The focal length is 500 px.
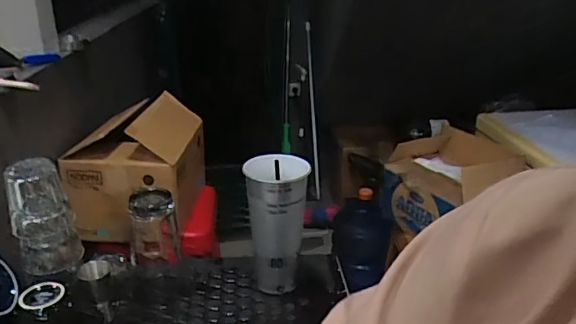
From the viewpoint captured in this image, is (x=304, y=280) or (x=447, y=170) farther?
(x=447, y=170)

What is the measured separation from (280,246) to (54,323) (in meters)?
0.298

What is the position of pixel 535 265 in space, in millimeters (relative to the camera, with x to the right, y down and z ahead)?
(117, 49, 240)

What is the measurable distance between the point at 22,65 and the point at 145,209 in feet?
2.282

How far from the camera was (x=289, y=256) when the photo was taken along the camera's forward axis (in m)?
0.676

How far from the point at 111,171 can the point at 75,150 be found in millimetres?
92

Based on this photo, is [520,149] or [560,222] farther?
[520,149]

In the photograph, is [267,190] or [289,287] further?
[289,287]

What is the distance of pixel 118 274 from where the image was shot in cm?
69.5

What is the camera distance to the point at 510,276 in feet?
0.800

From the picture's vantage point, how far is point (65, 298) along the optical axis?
1.941 ft

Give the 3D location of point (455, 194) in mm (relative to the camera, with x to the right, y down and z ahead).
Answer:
(603, 117, 1813)

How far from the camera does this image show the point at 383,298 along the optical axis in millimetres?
348

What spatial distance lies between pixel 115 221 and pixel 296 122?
5.725ft

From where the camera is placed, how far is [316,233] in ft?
9.076

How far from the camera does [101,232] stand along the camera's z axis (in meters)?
1.222

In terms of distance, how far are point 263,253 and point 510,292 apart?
46.6cm

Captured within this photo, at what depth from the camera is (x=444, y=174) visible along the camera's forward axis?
1.871 m

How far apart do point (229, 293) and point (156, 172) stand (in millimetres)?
573

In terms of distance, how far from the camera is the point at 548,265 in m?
0.237

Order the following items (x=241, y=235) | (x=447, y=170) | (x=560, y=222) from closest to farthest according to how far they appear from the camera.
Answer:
(x=560, y=222)
(x=447, y=170)
(x=241, y=235)

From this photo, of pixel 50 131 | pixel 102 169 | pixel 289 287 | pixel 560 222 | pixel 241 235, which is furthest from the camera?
pixel 241 235

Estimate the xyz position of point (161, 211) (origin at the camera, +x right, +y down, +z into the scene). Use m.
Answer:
(-0.164, 0.064, 0.648)
